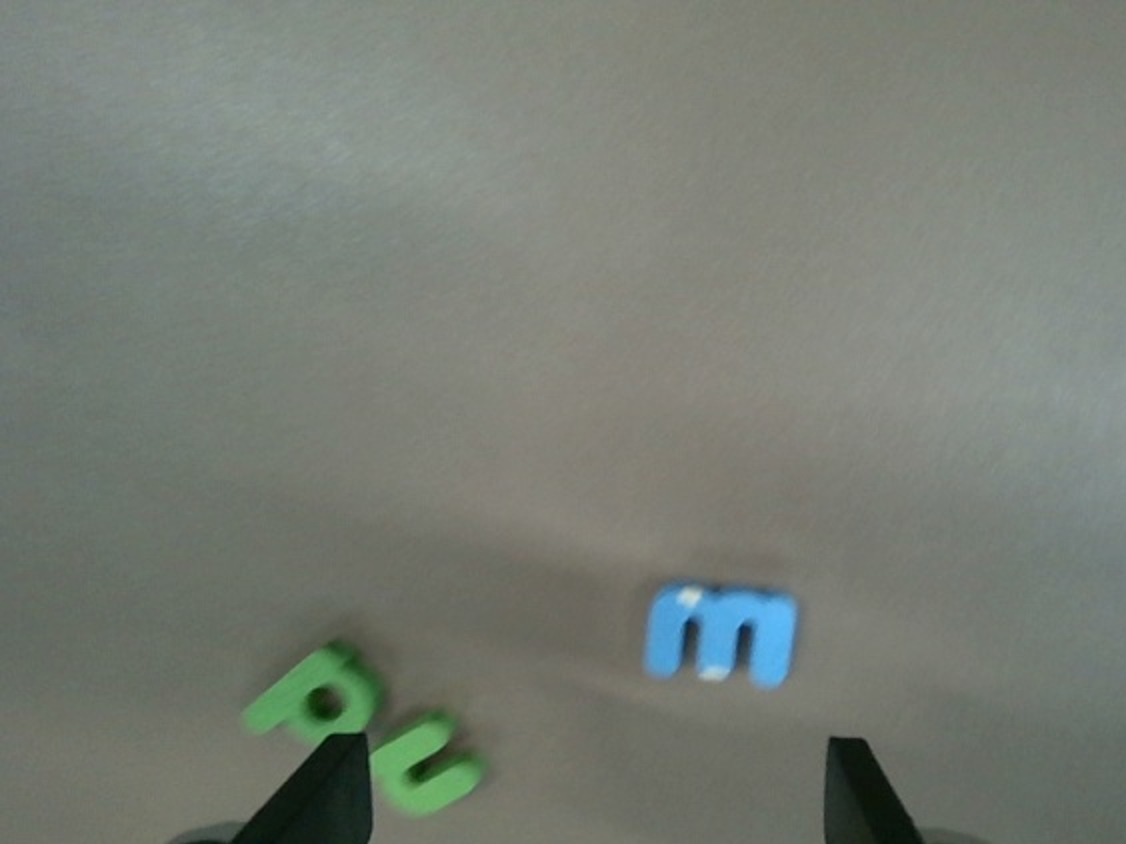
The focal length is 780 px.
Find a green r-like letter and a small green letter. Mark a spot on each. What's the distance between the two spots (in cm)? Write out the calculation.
Green r-like letter: at (331, 695), depth ≈ 21.1 cm
Small green letter: at (415, 785), depth ≈ 20.8 cm
Difference in the image plane ≈ 3.3 cm
Depth difference = 21.1 − 20.8 = 0.3 cm
Distance = √(difference in the image plane² + depth difference²) = √(3.3² + 0.3²) = 3.3 cm
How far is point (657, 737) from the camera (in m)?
0.21
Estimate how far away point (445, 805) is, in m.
0.21
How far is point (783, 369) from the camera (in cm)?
19.1
